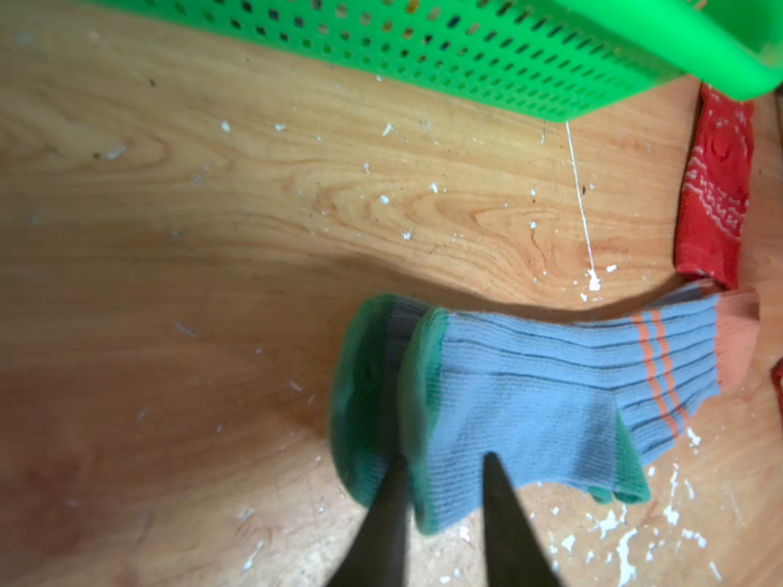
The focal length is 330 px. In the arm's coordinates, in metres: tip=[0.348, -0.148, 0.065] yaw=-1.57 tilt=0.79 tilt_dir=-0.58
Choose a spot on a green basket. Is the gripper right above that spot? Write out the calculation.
Green basket: pixel (473, 50)
Spot straight below the gripper: (385, 432)
Offset right in the picture ≈ 0.014 m
Offset up in the picture ≈ 0.134 m
Picture right, in the arm's axes = (cos(yaw), sin(yaw)) = (cos(-1.57), sin(-1.57)) = (0.001, -1.000)
Picture up, in the arm's axes = (-sin(yaw), cos(yaw)) = (1.000, 0.001)
Move = offset right × picture right + offset up × picture up = 0.014 × (0.001, -1.000) + 0.134 × (1.000, 0.001) = (0.134, -0.014) m
New position = tip + move = (0.348, -0.148) + (0.134, -0.014) = (0.482, -0.162) m
Length of the move = √(0.134² + (-0.014)²) = 0.135 m
Lined up (within 0.02 m)? 0.135 ≥ 0.02, so no
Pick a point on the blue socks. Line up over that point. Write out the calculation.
Blue socks: pixel (549, 386)
Spot straight below the gripper: (385, 432)
Offset right in the picture ≈ 0.077 m
Offset up in the picture ≈ 0.014 m
Picture right, in the arm's axes = (cos(yaw), sin(yaw)) = (cos(-1.57), sin(-1.57)) = (0.001, -1.000)
Picture up, in the arm's axes = (-sin(yaw), cos(yaw)) = (1.000, 0.001)
Move = offset right × picture right + offset up × picture up = 0.077 × (0.001, -1.000) + 0.014 × (1.000, 0.001) = (0.014, -0.077) m
New position = tip + move = (0.348, -0.148) + (0.014, -0.077) = (0.362, -0.225) m
Length of the move = √(0.014² + (-0.077)²) = 0.078 m
Lined up already (within 0.02 m)? 0.078 ≥ 0.02, so no
